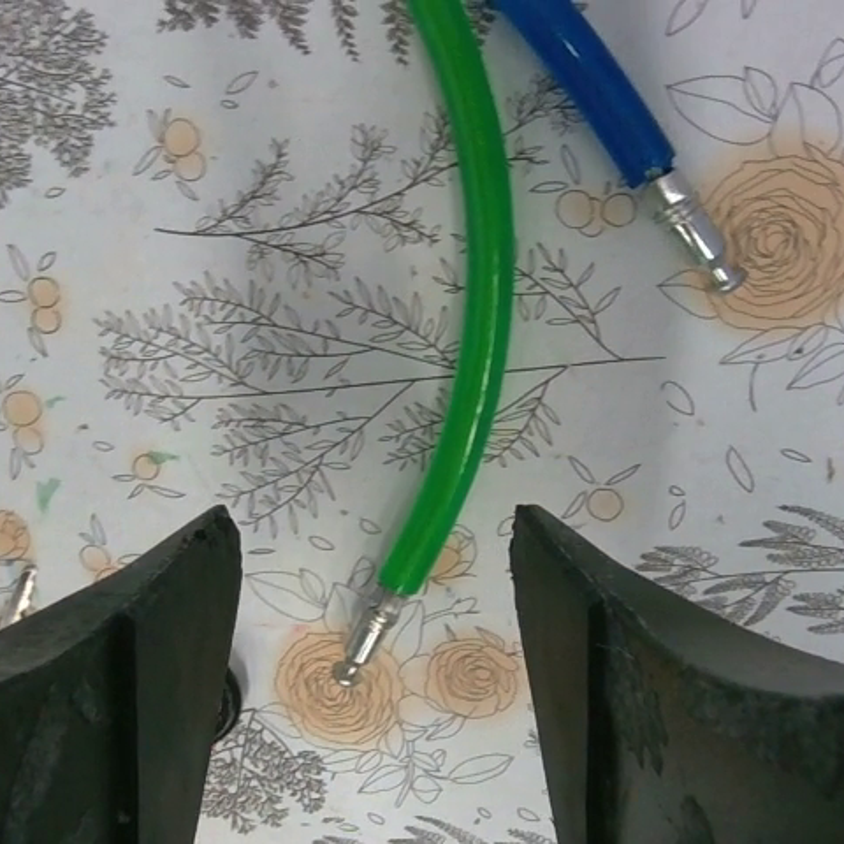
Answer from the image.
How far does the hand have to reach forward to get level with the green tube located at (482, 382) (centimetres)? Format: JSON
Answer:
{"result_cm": 5.2}
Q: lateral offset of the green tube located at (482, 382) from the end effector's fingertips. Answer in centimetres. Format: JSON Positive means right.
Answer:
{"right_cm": 2.7}
